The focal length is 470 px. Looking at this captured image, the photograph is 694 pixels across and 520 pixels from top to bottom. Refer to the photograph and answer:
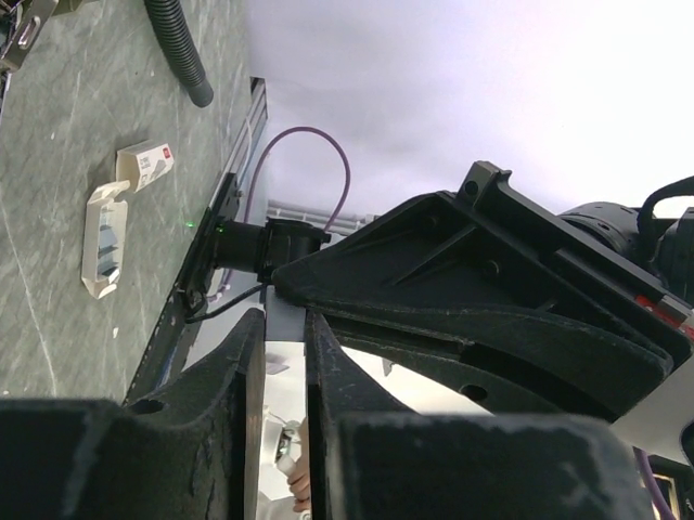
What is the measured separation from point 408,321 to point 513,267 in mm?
47

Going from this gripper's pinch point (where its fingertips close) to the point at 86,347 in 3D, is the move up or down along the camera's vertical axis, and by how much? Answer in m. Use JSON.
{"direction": "down", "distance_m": 0.048}

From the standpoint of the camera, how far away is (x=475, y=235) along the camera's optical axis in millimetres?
179

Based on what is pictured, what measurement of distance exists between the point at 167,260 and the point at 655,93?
671 millimetres

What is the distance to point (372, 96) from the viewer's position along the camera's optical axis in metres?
0.729

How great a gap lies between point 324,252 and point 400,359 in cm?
4.5

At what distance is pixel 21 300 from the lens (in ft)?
0.844

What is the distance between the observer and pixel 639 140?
726 mm

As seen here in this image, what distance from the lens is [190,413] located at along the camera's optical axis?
68 millimetres

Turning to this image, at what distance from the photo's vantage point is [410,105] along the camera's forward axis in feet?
2.409

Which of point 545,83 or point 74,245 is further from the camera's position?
point 545,83

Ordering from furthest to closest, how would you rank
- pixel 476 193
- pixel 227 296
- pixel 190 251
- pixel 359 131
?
pixel 359 131, pixel 227 296, pixel 190 251, pixel 476 193

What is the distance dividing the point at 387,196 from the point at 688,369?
2.470 ft

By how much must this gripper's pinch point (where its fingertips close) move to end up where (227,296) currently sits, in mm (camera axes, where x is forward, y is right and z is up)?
(570, -168, -38)

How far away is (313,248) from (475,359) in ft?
1.357

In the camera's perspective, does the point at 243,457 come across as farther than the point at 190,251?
No

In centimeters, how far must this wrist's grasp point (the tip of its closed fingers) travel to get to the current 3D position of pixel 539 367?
9.0

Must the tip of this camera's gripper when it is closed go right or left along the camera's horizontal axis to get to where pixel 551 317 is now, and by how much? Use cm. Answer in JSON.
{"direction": "right", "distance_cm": 8.3}

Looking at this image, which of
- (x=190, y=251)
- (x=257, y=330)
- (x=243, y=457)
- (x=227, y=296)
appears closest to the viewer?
(x=243, y=457)

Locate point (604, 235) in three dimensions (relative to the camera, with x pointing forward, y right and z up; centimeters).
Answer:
(21.0, 11.0, 1.0)

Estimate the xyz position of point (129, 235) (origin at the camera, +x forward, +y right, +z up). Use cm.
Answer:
(38.0, -18.3, 2.1)

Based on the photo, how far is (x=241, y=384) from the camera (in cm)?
8.6

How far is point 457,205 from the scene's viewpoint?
186 mm

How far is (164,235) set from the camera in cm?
45.1

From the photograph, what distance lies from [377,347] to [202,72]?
35.3cm

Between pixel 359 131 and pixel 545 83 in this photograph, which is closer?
pixel 545 83

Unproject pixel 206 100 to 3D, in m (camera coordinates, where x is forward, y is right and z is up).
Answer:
(0.441, -0.136, 0.154)
